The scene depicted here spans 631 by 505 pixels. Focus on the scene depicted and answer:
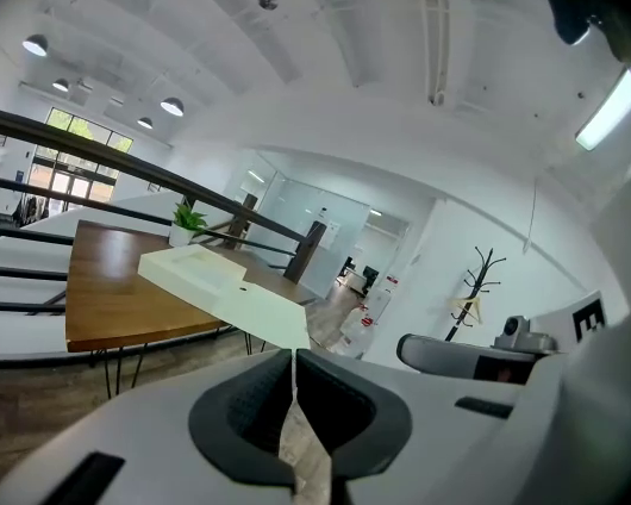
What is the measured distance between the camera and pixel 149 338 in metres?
0.225

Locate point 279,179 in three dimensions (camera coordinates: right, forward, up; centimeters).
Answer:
(-95.9, 471.2, 202.3)

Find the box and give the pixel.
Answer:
[211,280]

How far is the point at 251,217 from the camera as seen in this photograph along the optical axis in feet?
3.906

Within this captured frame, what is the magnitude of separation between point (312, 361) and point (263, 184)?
5.010m

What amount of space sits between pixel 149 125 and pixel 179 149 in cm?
111.2

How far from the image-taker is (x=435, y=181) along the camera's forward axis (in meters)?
1.786

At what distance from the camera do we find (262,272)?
0.970 meters

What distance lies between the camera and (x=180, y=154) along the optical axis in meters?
3.900

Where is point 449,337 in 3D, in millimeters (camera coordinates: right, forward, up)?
(1249, 1381, -749)

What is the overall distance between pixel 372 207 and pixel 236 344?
3.590m

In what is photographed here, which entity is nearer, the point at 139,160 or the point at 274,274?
the point at 139,160

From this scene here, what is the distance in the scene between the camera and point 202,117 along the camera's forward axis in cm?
372.6

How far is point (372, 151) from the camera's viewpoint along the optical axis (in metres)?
2.073

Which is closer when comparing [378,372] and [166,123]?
[378,372]

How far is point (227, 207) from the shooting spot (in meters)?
0.987

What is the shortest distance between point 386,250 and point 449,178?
2897 millimetres

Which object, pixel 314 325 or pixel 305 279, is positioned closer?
pixel 314 325
